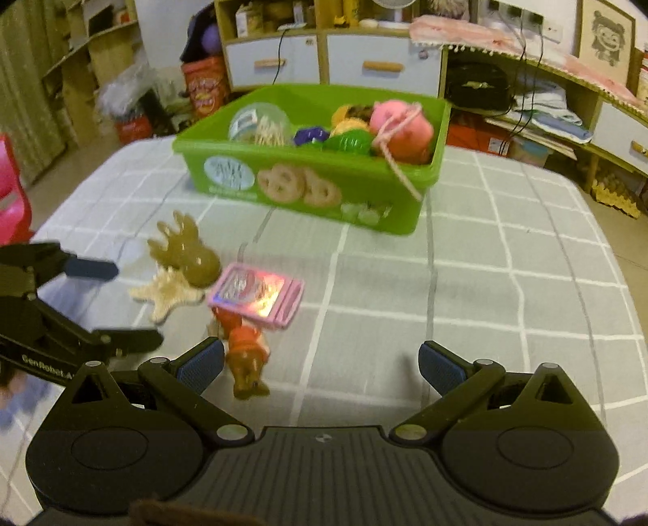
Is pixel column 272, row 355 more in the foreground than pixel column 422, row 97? Yep
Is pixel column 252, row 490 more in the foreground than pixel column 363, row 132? Yep
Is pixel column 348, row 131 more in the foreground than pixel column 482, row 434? Nope
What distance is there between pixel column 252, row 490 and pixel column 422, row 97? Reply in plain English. I get 38.6cm.
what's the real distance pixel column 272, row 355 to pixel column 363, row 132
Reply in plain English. About 17.1cm apart.
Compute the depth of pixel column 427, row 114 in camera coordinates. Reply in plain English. I'd estimate 31.6cm.
